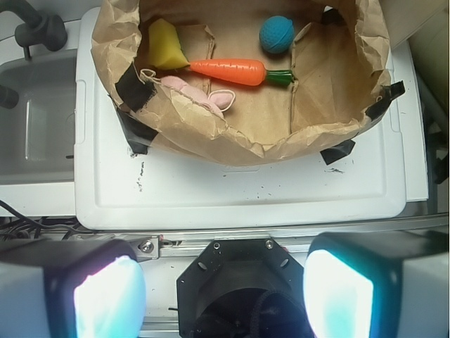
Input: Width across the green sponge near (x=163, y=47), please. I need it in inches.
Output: It's about 1.5 inches across.
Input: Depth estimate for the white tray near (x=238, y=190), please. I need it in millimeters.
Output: 274 millimeters or so.
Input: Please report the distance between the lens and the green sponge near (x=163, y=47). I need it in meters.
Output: 0.254 meters, roughly.
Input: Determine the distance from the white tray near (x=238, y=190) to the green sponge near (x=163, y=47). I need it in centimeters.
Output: They're about 18.3 centimeters apart.
